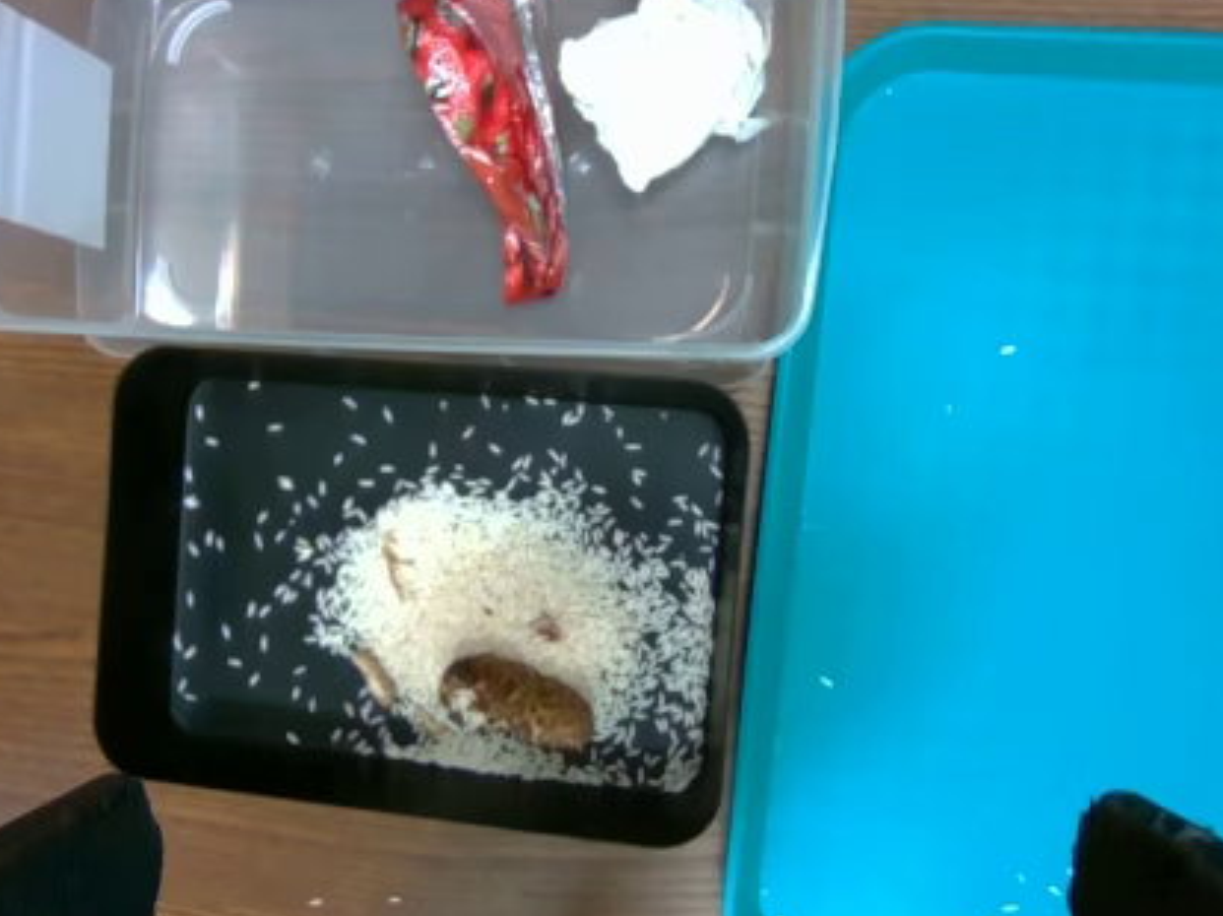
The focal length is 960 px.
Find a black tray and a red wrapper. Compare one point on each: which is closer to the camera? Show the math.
Black tray: at (199, 728), depth ≈ 44.3 cm
Red wrapper: at (462, 31), depth ≈ 39.2 cm
Compare the depths: 39.2 < 44.3
Answer: red wrapper
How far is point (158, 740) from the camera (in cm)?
43.2
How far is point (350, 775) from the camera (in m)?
0.43
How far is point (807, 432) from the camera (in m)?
0.41
